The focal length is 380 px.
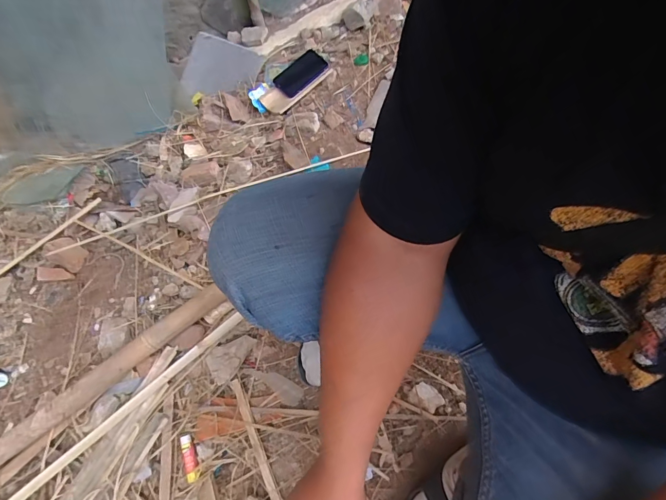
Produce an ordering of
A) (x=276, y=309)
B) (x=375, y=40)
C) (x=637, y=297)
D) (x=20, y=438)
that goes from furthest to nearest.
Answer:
(x=375, y=40), (x=20, y=438), (x=276, y=309), (x=637, y=297)

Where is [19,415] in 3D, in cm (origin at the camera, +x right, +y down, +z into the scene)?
(-58.1, 30.5, 69.6)

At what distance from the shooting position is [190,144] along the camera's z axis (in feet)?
3.024

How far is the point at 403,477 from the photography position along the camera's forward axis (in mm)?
634

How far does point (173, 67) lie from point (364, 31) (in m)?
0.532

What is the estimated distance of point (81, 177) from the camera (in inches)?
35.17

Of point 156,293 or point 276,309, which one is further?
point 156,293

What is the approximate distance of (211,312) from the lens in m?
0.735

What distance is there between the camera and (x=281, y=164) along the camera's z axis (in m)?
0.920

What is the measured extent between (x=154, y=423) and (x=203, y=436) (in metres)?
0.086

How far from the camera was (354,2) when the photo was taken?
3.427 feet

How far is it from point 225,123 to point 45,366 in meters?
0.659

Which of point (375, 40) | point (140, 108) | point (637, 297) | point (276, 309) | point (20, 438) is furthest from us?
point (375, 40)

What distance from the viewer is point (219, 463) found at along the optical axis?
2.138ft

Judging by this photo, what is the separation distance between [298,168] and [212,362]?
1.531ft

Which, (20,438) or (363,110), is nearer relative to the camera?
(20,438)

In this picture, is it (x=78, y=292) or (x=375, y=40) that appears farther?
(x=375, y=40)

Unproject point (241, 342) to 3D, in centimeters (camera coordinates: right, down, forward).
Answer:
(-17.5, 17.6, 72.0)

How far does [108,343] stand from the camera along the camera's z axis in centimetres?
71.9

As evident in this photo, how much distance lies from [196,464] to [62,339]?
38.6 centimetres

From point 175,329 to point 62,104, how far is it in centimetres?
60.5

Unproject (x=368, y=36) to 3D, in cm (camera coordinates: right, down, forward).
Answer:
(9.8, -59.4, 104.5)

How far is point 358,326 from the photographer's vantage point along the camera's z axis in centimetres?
32.0
